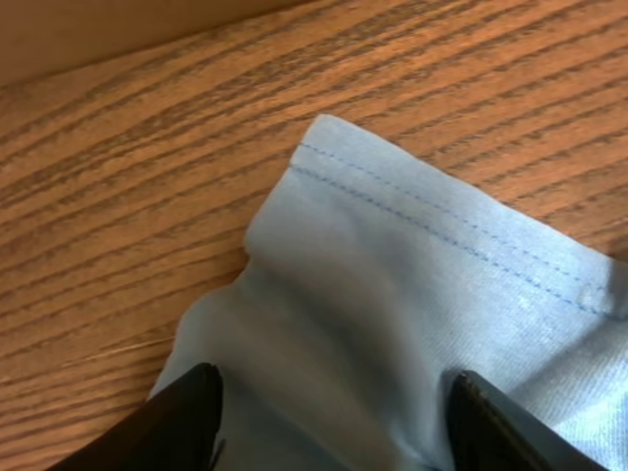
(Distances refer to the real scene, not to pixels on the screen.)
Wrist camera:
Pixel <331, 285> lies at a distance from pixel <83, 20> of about 92 mm.
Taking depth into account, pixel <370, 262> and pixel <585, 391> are 56 mm apart.
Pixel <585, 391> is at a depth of 90 mm.
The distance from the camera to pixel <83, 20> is 111 mm.
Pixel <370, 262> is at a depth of 104 mm.
